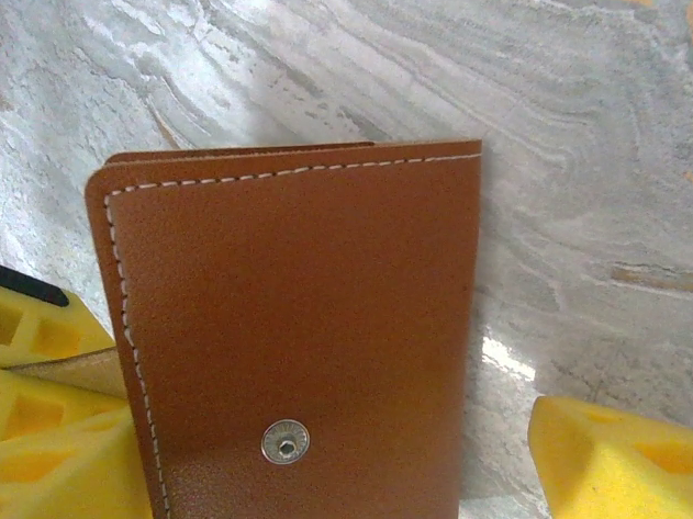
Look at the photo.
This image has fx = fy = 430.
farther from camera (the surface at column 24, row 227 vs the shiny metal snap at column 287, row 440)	The surface at column 24, row 227.
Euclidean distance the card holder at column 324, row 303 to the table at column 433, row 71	0.057m.
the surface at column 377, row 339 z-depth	0.084m.
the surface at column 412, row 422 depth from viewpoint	0.092m.
